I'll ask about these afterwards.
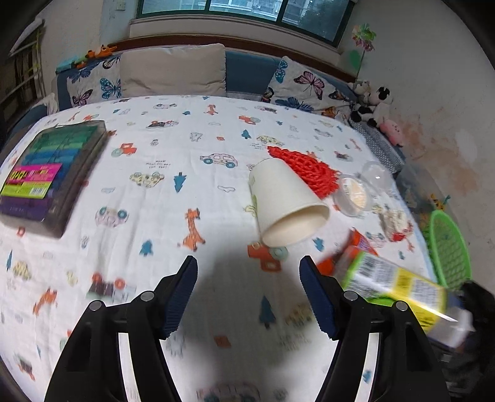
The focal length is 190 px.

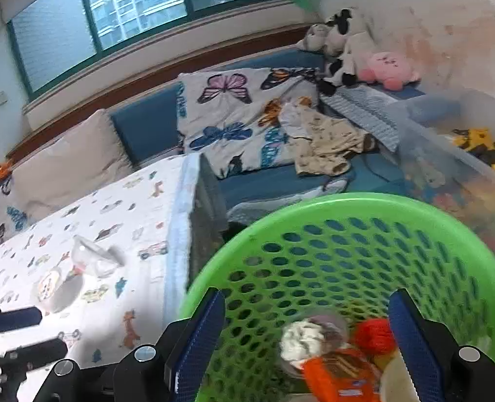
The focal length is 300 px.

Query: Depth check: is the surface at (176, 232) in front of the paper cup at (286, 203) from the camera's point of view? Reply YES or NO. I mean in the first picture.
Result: NO
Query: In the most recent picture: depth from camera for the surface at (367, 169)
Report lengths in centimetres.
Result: Approx. 90.2 centimetres
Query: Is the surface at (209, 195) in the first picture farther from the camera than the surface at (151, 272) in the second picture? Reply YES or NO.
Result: NO
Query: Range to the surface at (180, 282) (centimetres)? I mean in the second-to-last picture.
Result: Approx. 8.6 centimetres
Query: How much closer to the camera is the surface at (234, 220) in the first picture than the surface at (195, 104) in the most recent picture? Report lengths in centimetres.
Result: 95.2 centimetres
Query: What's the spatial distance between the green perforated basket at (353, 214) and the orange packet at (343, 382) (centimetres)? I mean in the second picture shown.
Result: Approx. 16.1 centimetres
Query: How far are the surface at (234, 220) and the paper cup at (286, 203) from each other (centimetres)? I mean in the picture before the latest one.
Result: Approx. 7.3 centimetres
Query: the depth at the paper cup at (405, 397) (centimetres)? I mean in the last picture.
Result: Approx. 19.3 centimetres
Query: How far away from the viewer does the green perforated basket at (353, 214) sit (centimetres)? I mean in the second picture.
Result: Approx. 28.0 centimetres
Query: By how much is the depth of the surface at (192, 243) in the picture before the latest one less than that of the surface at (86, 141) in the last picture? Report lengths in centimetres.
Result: 95.6 centimetres
